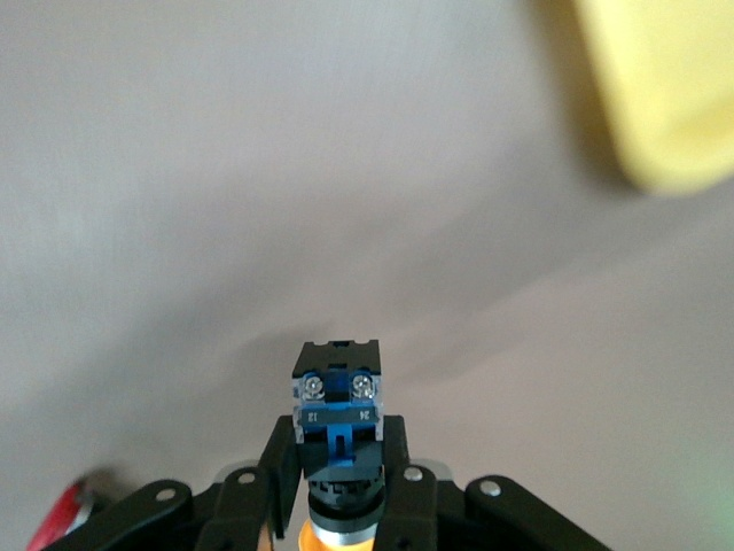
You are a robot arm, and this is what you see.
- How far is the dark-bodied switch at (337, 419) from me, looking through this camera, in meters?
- roughly 0.145 m
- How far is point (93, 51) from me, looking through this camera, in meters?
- roughly 0.188 m
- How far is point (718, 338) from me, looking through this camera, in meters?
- roughly 0.269 m
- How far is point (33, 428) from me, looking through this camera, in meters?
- roughly 0.249 m
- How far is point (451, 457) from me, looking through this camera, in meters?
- roughly 0.282 m
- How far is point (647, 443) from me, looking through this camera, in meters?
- roughly 0.294 m
